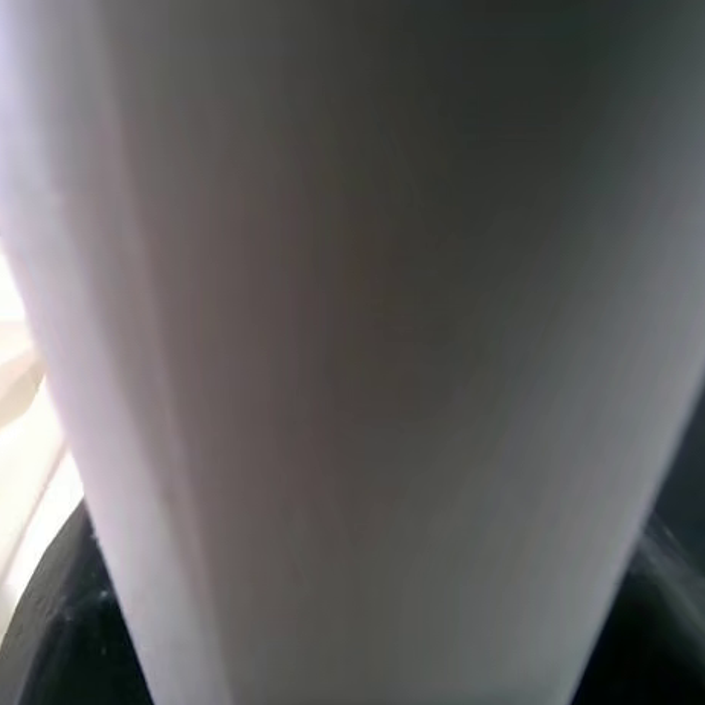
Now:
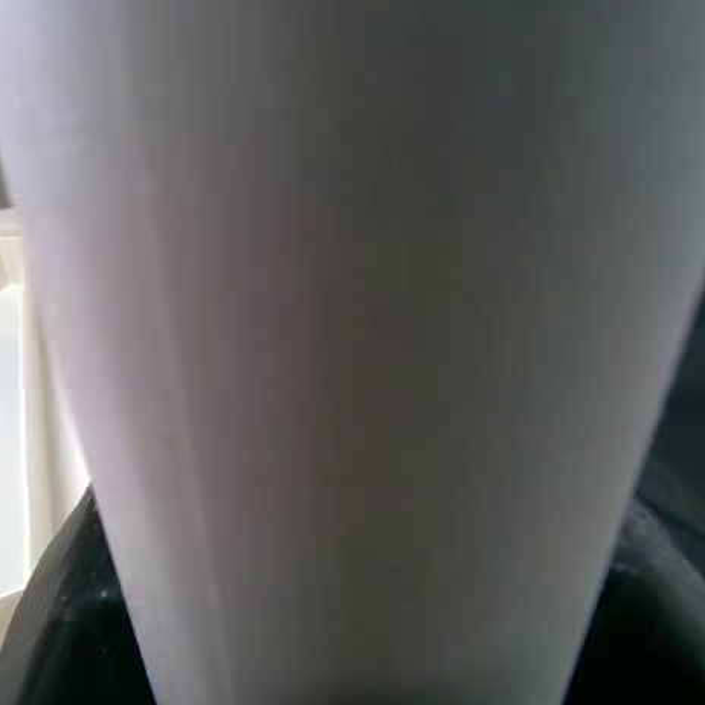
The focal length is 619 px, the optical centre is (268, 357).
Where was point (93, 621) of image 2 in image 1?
on the gripper
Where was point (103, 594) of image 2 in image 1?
on the gripper
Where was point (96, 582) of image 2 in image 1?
on the gripper
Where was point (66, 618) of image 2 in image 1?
on the gripper
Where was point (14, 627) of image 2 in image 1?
on the gripper
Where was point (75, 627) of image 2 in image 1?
on the gripper
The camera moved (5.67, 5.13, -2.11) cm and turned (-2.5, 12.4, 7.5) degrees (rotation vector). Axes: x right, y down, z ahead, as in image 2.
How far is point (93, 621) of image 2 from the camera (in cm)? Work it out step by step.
In image 1: it moves with the camera, so can't triangulate
Depth by eye: about 6.1 cm
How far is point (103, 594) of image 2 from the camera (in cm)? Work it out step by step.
In image 1: it moves with the camera, so can't triangulate
Depth by eye: about 6.2 cm
